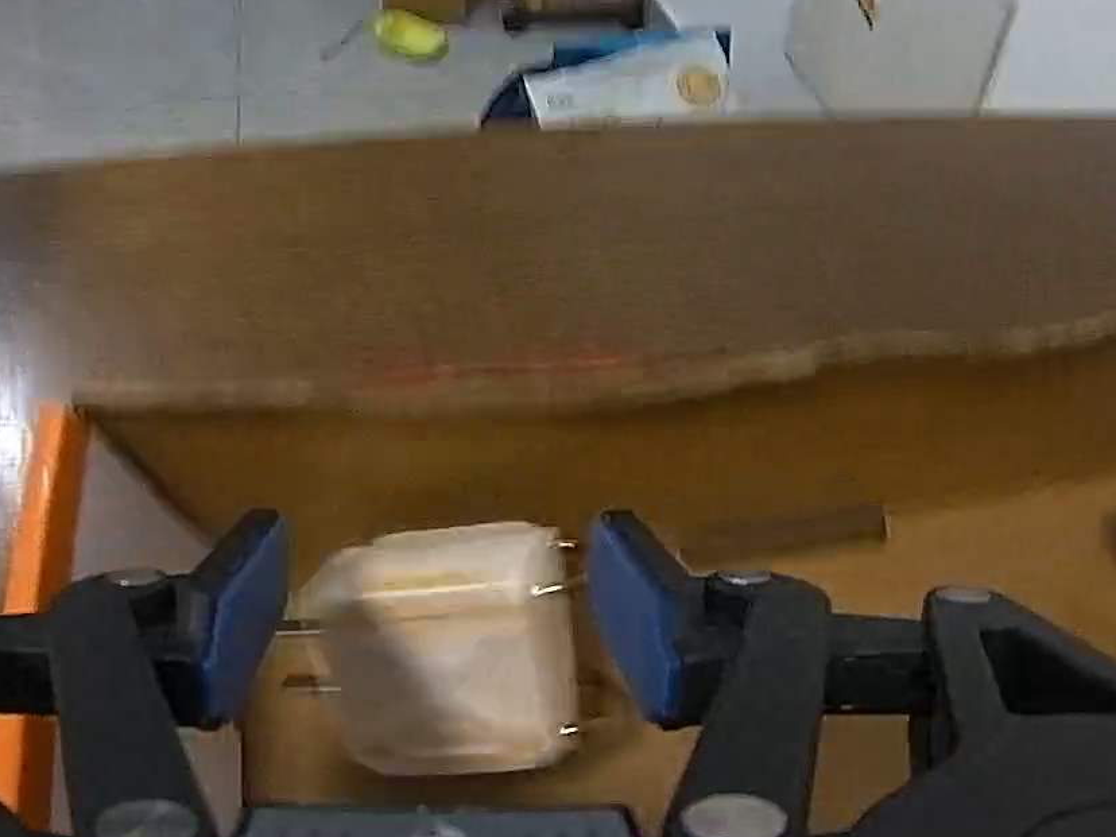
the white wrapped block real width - 4.8 centimetres
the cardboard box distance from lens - 20.7 centimetres
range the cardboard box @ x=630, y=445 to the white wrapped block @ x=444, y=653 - 6.0 centimetres
